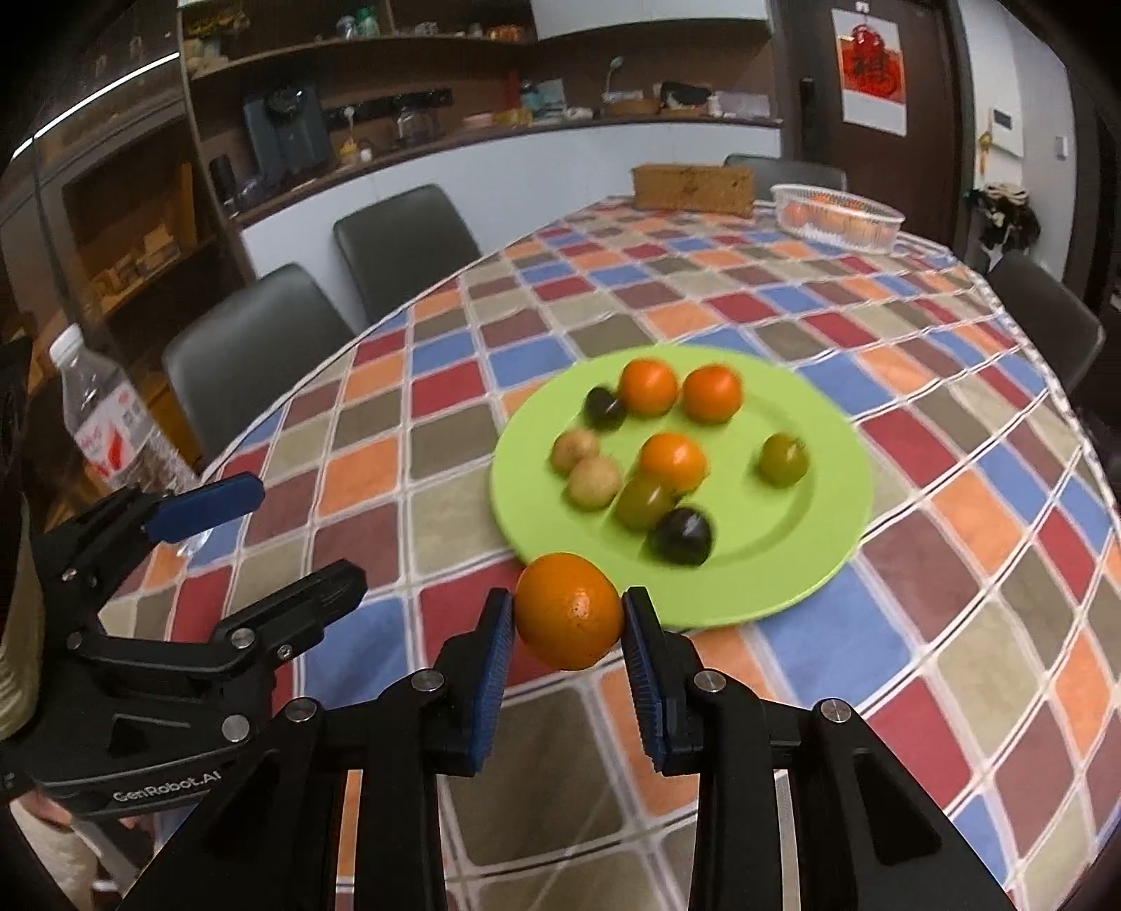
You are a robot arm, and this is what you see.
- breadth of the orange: 3.3 cm
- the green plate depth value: 17.3 cm
